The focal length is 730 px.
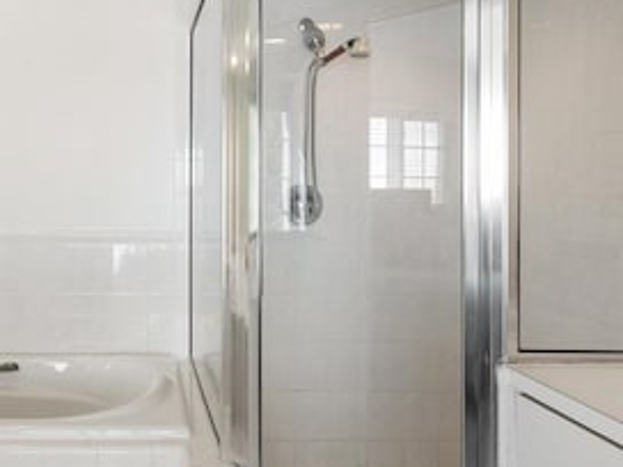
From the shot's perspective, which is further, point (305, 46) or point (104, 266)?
point (104, 266)

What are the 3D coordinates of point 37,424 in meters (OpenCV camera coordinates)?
(-0.79, 0.56, 2.01)

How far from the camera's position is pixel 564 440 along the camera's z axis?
57.9 inches

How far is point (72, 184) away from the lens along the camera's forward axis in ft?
9.60

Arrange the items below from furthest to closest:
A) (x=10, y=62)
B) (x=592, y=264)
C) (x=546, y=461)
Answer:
(x=10, y=62)
(x=592, y=264)
(x=546, y=461)

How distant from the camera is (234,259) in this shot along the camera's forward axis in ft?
6.62

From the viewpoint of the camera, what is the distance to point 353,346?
2.11 m

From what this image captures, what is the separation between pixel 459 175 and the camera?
1.79m

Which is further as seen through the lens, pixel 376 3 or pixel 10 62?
pixel 10 62

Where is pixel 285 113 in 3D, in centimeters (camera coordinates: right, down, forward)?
(-8, -33, 203)

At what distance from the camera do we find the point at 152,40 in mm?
2972

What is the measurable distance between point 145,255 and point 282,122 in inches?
47.5

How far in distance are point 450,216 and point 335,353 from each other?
1.72 feet

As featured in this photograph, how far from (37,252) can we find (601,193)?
206cm

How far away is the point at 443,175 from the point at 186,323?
1.54 m

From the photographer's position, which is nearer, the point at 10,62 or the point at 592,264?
the point at 592,264

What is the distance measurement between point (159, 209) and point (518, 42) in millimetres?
1712

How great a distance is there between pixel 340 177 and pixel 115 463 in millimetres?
1004

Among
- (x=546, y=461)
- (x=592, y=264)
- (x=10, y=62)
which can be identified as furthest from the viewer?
(x=10, y=62)

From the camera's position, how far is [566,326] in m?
1.77

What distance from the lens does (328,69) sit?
2.04 meters

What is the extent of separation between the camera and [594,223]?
1.82 meters

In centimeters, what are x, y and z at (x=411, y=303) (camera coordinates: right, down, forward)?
(24, 18, 202)
